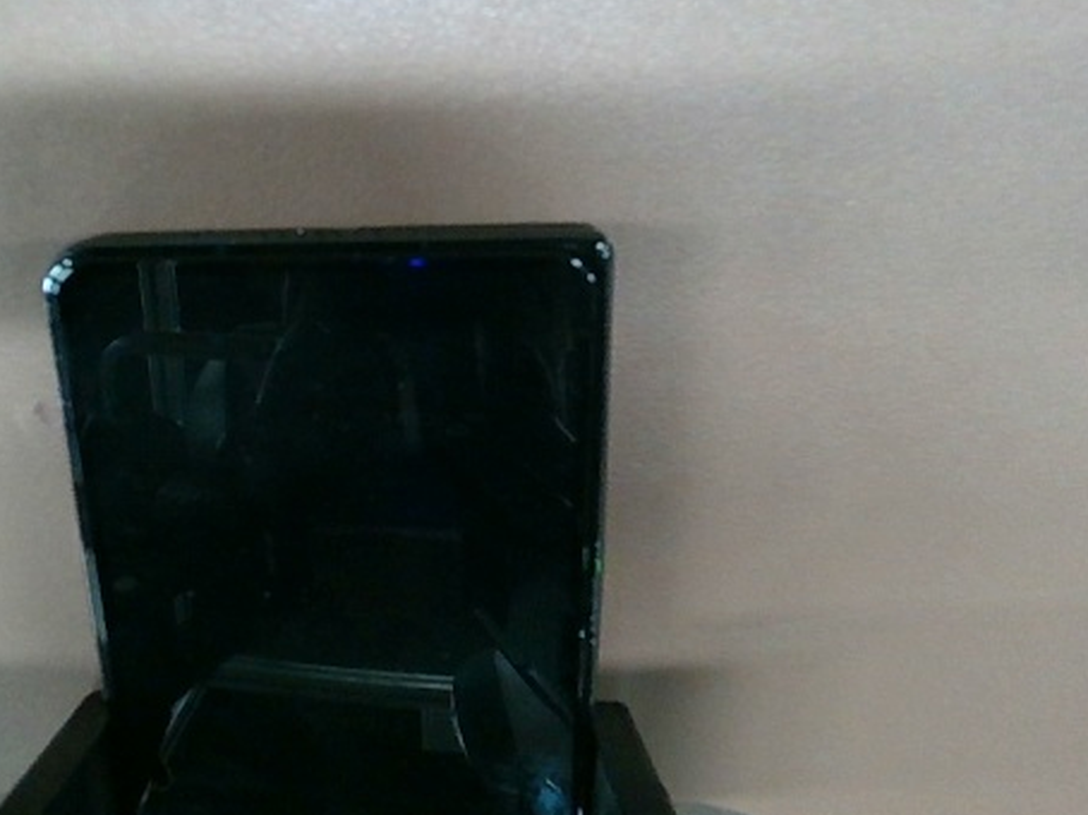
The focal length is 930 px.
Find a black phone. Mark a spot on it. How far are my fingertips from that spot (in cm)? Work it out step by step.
Where the fingertips would meet: at (356, 733), depth ≈ 16.4 cm
Black phone: at (336, 432), depth ≈ 12.0 cm
Ahead = object depth - fingertip depth = 12.0 - 16.4 = -4.4 cm
Right of the fingertips ≈ 0.0 cm
Down from the fingertips ≈ -5.6 cm
Straight-line distance = √(ahead² + right² + down²) = √((-4.4)² + 0.0² + (-5.6)²) = 7.1 cm
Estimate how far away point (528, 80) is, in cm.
11.7
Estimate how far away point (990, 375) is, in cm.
13.2
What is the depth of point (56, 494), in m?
0.133
